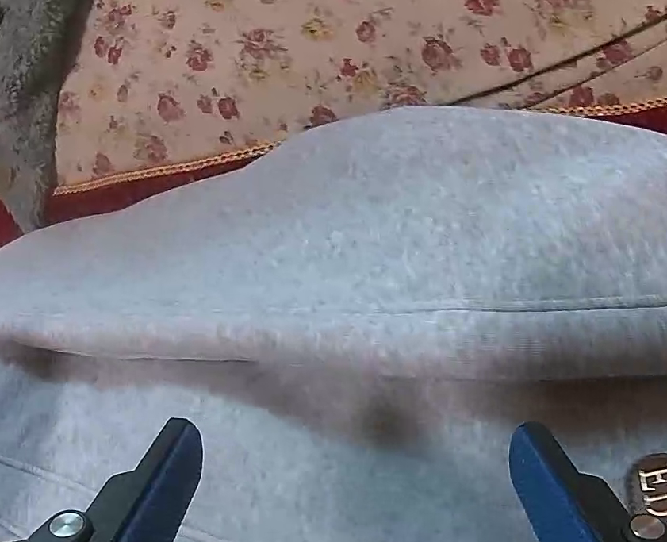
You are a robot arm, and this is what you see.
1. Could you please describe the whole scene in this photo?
A large piece of light grey fabric with stitched seams fills most of the view, with a floral cloth behind it. Two dark blue and black gripper fingers reach in from the bottom, and part of a dark badge with light lettering shows at the lower right. A fuzzy grey material is visible at the upper left.
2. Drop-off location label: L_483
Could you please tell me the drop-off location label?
The drop-off location label is L_483.
3. Relative to the camera, is the round metal badge located at x=663, y=497 nearer than pixel x=391, y=247? Return a boolean.
true
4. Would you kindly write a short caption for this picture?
A gripper's two fingers hover over soft grey fabric.
